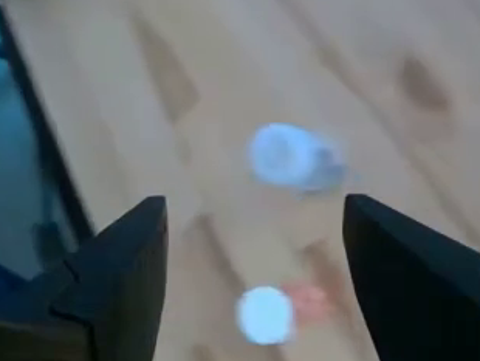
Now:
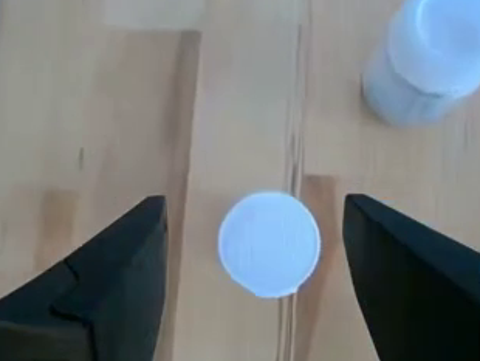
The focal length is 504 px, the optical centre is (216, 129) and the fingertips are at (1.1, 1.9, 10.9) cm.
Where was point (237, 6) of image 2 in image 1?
[219, 185]
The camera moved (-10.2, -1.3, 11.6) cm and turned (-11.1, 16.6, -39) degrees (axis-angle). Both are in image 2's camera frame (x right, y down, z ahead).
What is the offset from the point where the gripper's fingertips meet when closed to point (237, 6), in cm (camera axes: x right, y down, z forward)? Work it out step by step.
Match in image 1: (219, 185)
Lens distortion: small
Corrected for the turn = (219, 185) rotated by (11.1, -16.6, 39) degrees = (75, 33)
Disparity in x = 75 - 237 = -162 px
Pixels from centre = 75 - 216 = -141 px
Depth = (focal length * move right - pixels from centre * move ahead) / disparity = (504 * (-10.2) - (-141) * 11.6) / (-162) = (-5140.8 - (-1635.6)) / (-162) = -3505.2 / (-162) = 21.6 cm
Right of the camera = (x - centre x) * depth / focal length = (237 - 216) * 21.6 / 504 = 0.9 cm
Down from the camera = (y - centre y) * depth / focal length = (6 - 129) * 21.6 / 504 = -5.3 cm
From the fingertips = (right, down, depth) - fingertips = (0.9, -5.3, 21.6) - (1.1, 1.9, 10.9) = (-0.2, -7.2, 10.7) cm
Would the fingertips close on that exact spot? no
